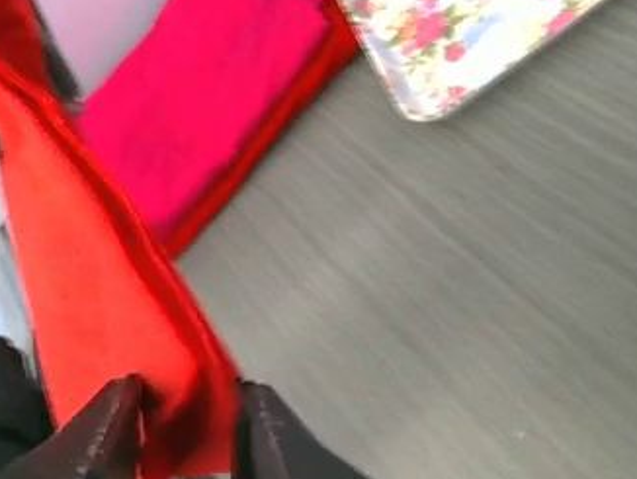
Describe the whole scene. A bright red cloth hangs on the left, with dark gripper fingers at the bottom edge of the view. Behind it is a bright pink and red pile of folded cloth, and a flower-patterned tray sits at the top right. Everything is over a grey, wood-grained surface, and the photo is somewhat blurry.
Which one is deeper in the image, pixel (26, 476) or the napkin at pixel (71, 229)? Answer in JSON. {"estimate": "napkin at pixel (71, 229)"}
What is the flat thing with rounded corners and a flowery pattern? It looks like a tray
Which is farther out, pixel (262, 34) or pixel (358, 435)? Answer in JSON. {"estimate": "pixel (262, 34)"}
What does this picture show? A gripper is holding a piece of red cloth over a grey surface, with pink and red folded cloth and a floral tray nearby.
